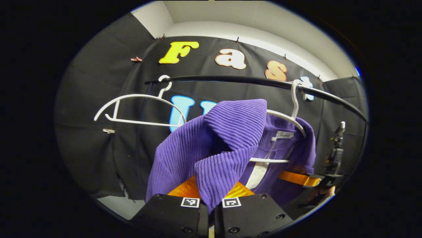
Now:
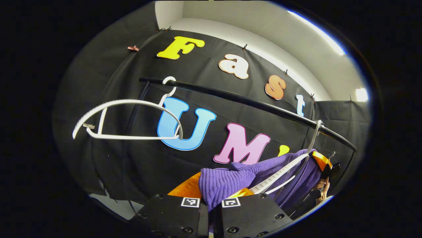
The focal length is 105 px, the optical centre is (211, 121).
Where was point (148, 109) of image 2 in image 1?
[159, 109]
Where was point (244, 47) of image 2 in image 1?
[237, 40]
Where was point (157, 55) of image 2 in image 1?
[159, 61]
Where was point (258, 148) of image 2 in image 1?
hidden
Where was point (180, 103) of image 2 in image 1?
[187, 99]
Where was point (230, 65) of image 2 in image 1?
[227, 59]
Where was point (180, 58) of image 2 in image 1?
[180, 61]
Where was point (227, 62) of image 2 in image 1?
[223, 56]
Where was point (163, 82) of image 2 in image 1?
[159, 80]
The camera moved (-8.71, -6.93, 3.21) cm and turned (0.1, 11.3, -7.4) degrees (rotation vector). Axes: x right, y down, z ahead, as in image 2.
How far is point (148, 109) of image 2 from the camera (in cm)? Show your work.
Same point in image 1: (159, 109)
Lens distortion: too large to triangulate
Depth by eye: about 57.5 cm
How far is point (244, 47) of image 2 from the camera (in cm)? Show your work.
Same point in image 1: (237, 40)
Lens distortion: too large to triangulate
Depth by eye: about 70.3 cm
